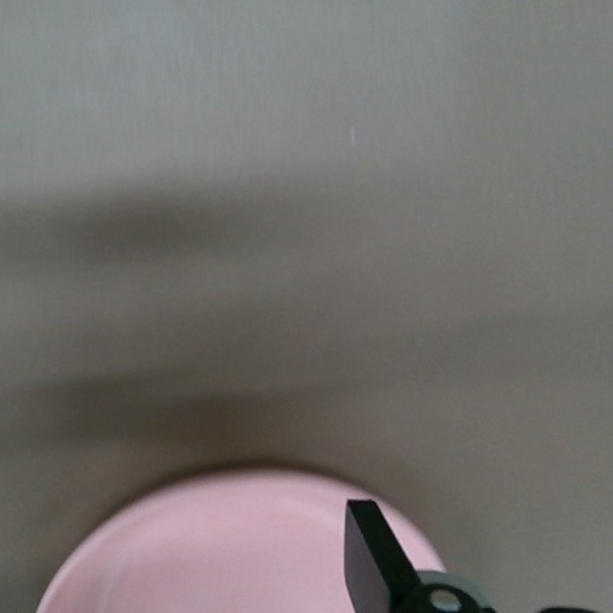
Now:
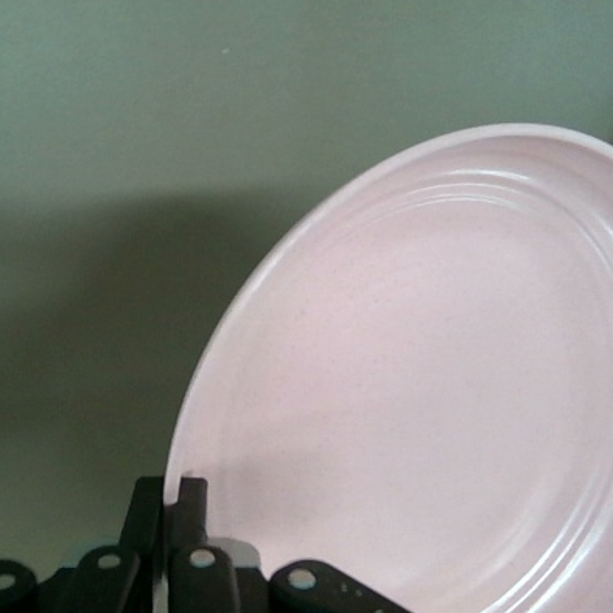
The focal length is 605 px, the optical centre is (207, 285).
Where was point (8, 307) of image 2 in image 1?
[94, 460]
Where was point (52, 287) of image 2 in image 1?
[143, 436]
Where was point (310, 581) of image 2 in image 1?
on the gripper
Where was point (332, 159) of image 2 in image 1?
[518, 254]
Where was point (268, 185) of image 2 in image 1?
[422, 298]
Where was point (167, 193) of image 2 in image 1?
[280, 320]
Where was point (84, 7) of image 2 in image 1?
[159, 108]
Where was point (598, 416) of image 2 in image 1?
out of view
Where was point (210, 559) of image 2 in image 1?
on the gripper
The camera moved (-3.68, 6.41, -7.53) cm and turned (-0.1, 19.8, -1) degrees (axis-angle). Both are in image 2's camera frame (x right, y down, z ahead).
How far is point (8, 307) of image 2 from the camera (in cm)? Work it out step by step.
In image 1: (94, 460)
Lens distortion: small
Corrected for the turn = (94, 460) rotated by (0.1, -19.8, 1) degrees = (-151, 479)
Parallax in y = 479 - 307 = 172 px
Pixels from centre = 479 - 285 = 194 px
Depth = (focal length * move down - pixels from centre * move ahead) / parallax = (605 * 6.41 - 194 * (-7.53)) / 172 = (3878.05 - (-1460.82)) / 172 = 5338.87 / 172 = 31.0 cm
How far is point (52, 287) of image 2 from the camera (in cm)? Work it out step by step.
In image 1: (143, 436)
Lens distortion: small
Corrected for the turn = (143, 436) rotated by (0.1, -19.8, 1) degrees = (-89, 448)
Parallax in y = 448 - 287 = 161 px
Pixels from centre = 448 - 285 = 163 px
Depth = (focal length * move down - pixels from centre * move ahead) / parallax = (605 * 6.41 - 163 * (-7.53)) / 161 = (3878.05 - (-1227.39)) / 161 = 5105.44 / 161 = 31.7 cm
